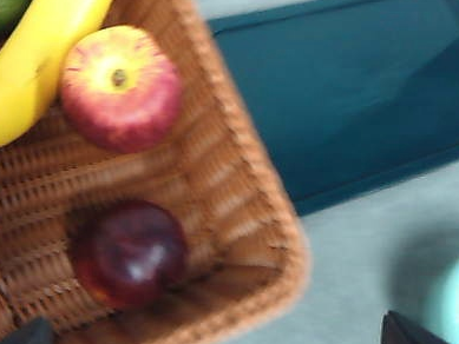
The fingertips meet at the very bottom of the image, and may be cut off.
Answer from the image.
Relative to the gripper, how far over to the left or right is the apple seen at (x=120, y=90)? Measure in cm. Answer: 5.5 centimetres to the left
Ignoring left-right and up-down, how far ahead of the fingers along the gripper's axis is the apple seen at (x=120, y=90)? Measure in cm. Answer: 19.2 centimetres
From where this photo was taken, how far away is the basket seen at (x=238, y=194)? Measure in cm. Answer: 32.3 centimetres
left or right of the jaws: the basket seen at (x=238, y=194) Answer: Right
How far above or below the gripper's pointing line does the apple seen at (x=120, y=90) sit in the in-hand camera? Measure in cm. Answer: 2.5 centimetres up
